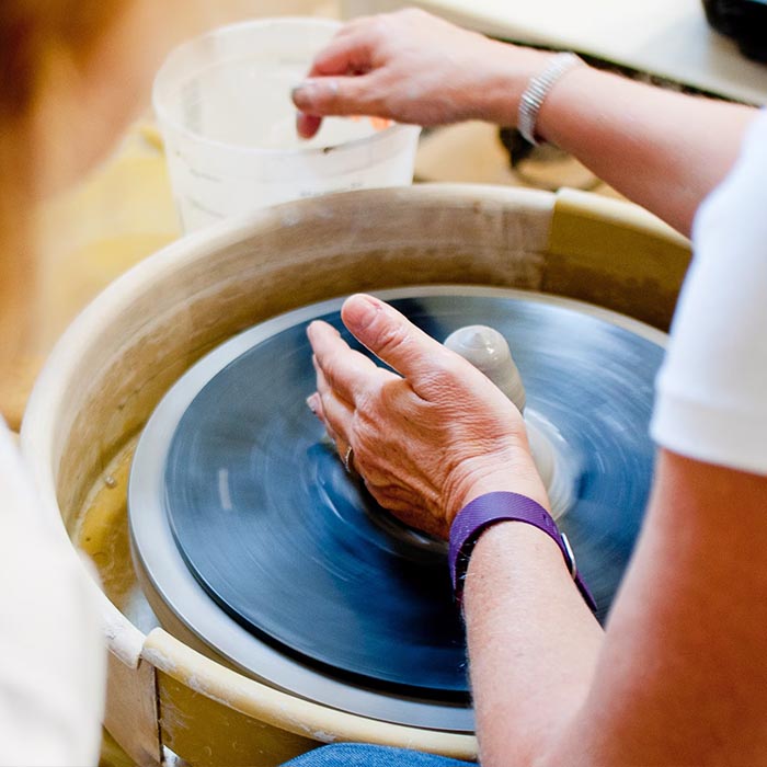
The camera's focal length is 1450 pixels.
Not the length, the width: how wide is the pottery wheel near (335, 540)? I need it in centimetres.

About 31.3 cm.

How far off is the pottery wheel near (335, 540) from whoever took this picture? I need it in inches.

About 33.2 in.

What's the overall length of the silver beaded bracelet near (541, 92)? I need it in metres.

About 0.058 m.

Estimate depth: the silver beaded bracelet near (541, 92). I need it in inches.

About 36.0 in.

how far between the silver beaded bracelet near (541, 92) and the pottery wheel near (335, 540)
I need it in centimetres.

About 31.1 cm.

